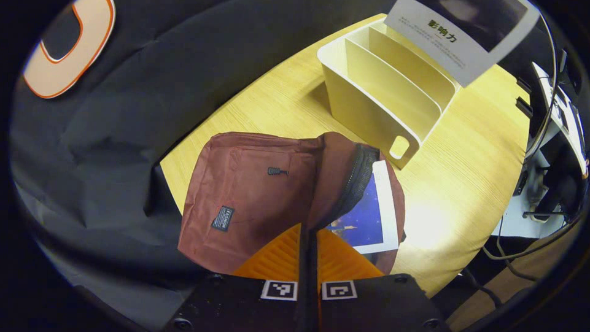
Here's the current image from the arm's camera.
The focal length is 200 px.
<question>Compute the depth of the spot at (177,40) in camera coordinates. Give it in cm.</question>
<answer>23.9 cm</answer>
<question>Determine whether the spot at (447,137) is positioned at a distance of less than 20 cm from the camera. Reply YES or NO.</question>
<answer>NO</answer>
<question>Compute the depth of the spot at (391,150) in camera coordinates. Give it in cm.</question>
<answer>36.2 cm</answer>
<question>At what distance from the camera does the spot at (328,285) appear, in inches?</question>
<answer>2.8 in</answer>
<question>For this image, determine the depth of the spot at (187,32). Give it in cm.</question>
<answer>23.5 cm</answer>
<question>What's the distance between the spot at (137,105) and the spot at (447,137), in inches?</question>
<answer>28.1 in</answer>
